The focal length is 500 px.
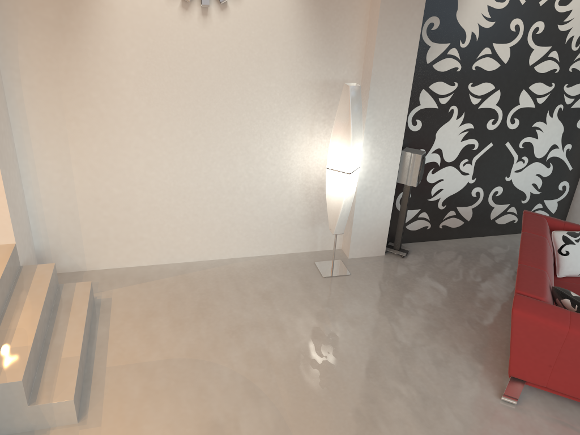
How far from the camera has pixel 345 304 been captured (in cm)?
439

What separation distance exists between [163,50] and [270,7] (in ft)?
3.02

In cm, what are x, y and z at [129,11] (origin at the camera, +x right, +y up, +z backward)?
(-121, 156, -378)

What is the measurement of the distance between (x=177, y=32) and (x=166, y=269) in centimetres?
212

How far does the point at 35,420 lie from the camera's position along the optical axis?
3.02m

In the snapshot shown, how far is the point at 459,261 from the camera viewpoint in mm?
5174

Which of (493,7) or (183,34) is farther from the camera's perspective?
(493,7)

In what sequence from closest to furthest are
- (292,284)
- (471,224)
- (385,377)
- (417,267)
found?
1. (385,377)
2. (292,284)
3. (417,267)
4. (471,224)

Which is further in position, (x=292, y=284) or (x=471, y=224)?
(x=471, y=224)

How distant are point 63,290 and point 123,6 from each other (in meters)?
2.25

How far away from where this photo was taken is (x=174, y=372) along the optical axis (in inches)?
140

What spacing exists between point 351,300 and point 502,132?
7.85 feet

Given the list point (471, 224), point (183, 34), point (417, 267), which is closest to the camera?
point (183, 34)

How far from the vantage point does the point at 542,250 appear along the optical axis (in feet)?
12.9

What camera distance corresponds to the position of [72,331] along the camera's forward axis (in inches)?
140

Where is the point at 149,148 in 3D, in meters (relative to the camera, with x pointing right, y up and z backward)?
(-1.20, 0.59, -4.28)

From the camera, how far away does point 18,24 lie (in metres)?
3.64

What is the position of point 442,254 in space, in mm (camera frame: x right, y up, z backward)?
(1599, -390, -5281)

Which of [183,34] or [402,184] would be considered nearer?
[183,34]

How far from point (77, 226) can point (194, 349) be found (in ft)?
5.29

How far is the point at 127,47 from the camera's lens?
3890 mm

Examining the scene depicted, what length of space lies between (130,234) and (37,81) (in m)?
1.49

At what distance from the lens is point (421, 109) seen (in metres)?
4.79
